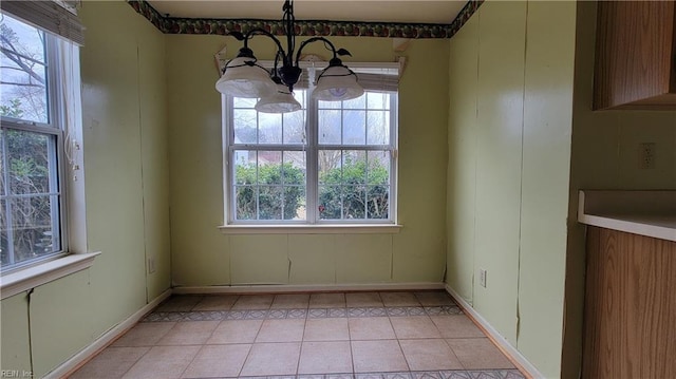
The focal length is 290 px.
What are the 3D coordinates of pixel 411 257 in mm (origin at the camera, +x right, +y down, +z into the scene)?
(691, 636, 2770)

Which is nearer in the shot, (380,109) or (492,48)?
(492,48)

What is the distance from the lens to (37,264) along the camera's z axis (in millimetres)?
1543

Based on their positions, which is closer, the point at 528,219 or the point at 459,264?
the point at 528,219

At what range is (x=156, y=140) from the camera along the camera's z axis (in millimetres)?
2475

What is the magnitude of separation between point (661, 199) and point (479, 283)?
1138mm

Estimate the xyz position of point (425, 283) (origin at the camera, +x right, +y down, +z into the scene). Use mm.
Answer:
(825, 890, 2785)

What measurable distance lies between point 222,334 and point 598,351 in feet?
7.06

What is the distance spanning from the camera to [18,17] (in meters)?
1.37

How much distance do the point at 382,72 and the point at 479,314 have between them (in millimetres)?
2177

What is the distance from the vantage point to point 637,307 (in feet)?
3.91

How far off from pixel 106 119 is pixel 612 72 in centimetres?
280

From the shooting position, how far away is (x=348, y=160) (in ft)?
9.14

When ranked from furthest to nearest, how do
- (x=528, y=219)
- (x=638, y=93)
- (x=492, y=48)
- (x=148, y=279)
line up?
(x=148, y=279) > (x=492, y=48) > (x=528, y=219) > (x=638, y=93)

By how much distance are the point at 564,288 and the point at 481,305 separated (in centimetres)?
82

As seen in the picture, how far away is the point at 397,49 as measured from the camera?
2662 millimetres

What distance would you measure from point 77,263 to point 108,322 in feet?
1.75

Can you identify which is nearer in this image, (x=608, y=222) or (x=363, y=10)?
(x=608, y=222)

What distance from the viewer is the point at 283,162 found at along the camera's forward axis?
275 cm

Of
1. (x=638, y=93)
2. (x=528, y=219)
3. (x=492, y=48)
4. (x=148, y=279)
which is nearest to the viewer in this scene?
(x=638, y=93)

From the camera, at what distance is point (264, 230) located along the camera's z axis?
2693mm

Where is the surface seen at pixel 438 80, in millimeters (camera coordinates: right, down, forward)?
(925, -997, 2697)

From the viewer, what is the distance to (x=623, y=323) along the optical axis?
1250 mm
